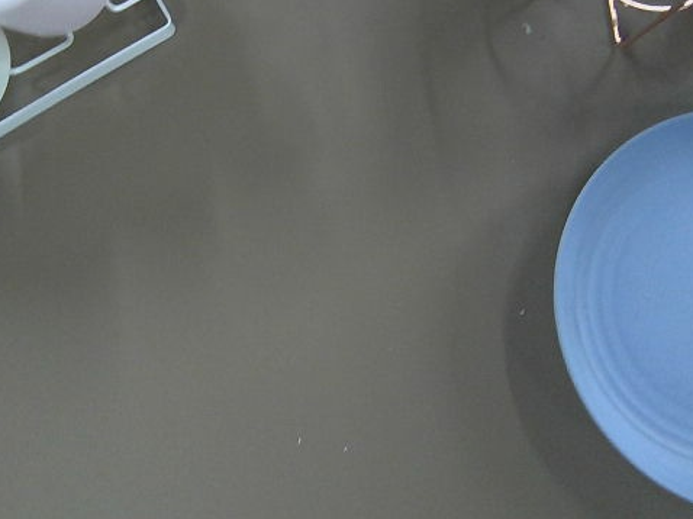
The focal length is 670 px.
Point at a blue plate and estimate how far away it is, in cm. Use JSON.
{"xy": [669, 274], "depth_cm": 39.7}
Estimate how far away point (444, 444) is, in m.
0.394
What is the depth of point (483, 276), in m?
0.414
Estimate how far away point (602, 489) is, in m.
0.391
